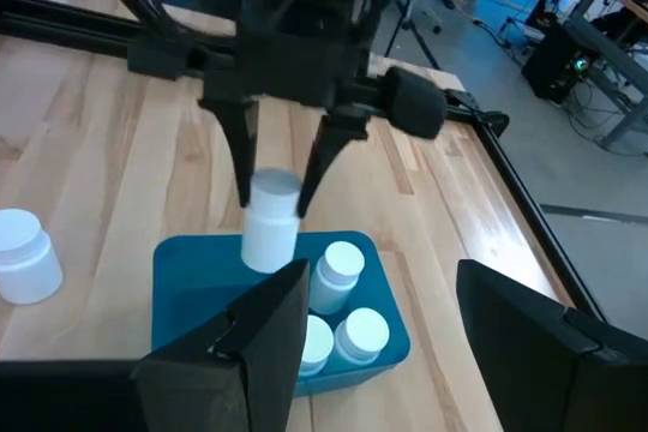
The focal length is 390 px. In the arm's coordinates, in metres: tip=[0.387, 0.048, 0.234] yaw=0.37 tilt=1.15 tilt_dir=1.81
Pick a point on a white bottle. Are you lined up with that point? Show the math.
White bottle: at (340, 264)
Spot straight below the gripper: below the picture
Offset right in the picture ≈ 0.023 m
Offset up in the picture ≈ 0.137 m
Picture right, in the arm's axes = (cos(yaw), sin(yaw)) = (cos(0.37), sin(0.37)) = (0.932, 0.362)
Picture up, in the arm's axes = (-sin(yaw), cos(yaw)) = (-0.362, 0.932)
Move = offset right × picture right + offset up × picture up = 0.023 × (0.932, 0.362) + 0.137 × (-0.362, 0.932) = (-0.028, 0.136) m
New position = tip + move = (0.387, 0.048) + (-0.028, 0.136) = (0.359, 0.184) m
Distance to move = √((-0.028)² + 0.136²) = 0.139 m
Lined up (within 0.02 m)? 0.139 ≥ 0.02, so no
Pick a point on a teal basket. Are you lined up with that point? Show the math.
Teal basket: at (204, 276)
Spot straight below the gripper: below the picture
Offset right in the picture ≈ -0.088 m
Offset up in the picture ≈ 0.136 m
Picture right, in the arm's axes = (cos(yaw), sin(yaw)) = (cos(0.37), sin(0.37)) = (0.932, 0.362)
Picture up, in the arm's axes = (-sin(yaw), cos(yaw)) = (-0.362, 0.932)
Move = offset right × picture right + offset up × picture up = -0.088 × (0.932, 0.362) + 0.136 × (-0.362, 0.932) = (-0.131, 0.095) m
New position = tip + move = (0.387, 0.048) + (-0.131, 0.095) = (0.256, 0.143) m
Distance to move = √((-0.131)² + 0.095²) = 0.162 m
Lined up (within 0.02 m)? 0.162 ≥ 0.02, so no
